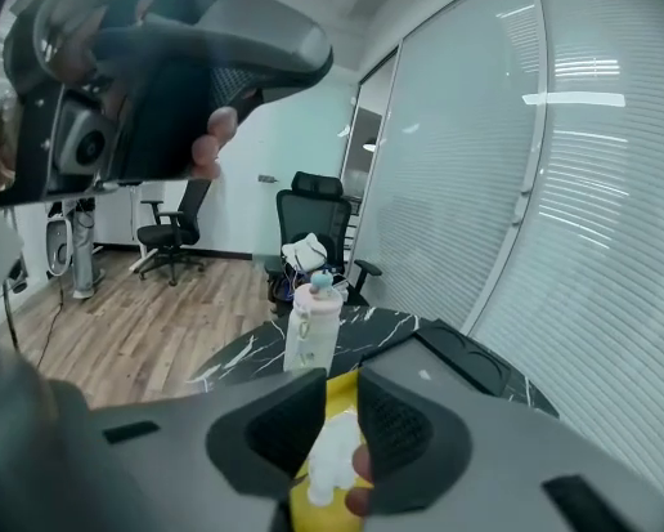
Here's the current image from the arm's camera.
From the camera, how far is the surface at (211, 372)?
(A) 491 mm
(B) 273 mm
(B)
How far is the surface at (339, 93) from where the picture was taken?
(A) 445 mm
(B) 1117 mm
(C) 1770 mm
(D) 705 mm
(C)
Of the surface at (375, 278) and the surface at (422, 371), is the latter farther from the camera?
(A) Yes
(B) No
(B)
Depth estimate for the surface at (508, 237), please.
(A) 215 mm
(B) 444 mm
(C) 920 mm
(B)
